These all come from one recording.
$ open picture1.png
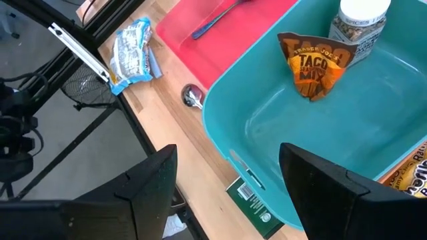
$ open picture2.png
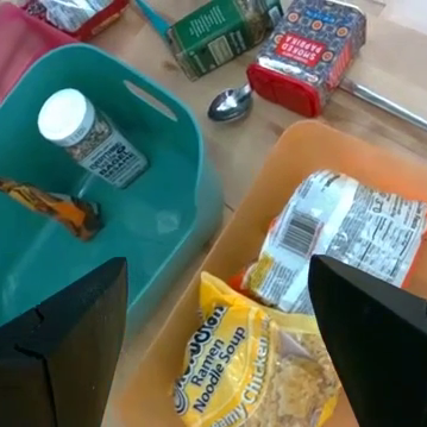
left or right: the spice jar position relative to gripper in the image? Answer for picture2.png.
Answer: Left.
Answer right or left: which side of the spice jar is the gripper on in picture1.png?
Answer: Left.
